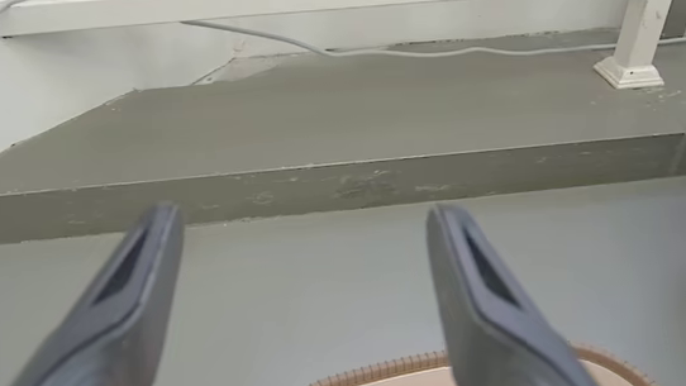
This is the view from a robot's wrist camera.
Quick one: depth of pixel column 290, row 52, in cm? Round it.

105 cm

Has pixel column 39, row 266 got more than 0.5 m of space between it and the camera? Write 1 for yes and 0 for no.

1

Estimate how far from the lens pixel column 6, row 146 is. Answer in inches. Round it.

32 in

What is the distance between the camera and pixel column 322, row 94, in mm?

922 mm

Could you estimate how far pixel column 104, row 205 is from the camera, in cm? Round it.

76 cm

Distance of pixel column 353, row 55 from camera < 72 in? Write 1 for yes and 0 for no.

1

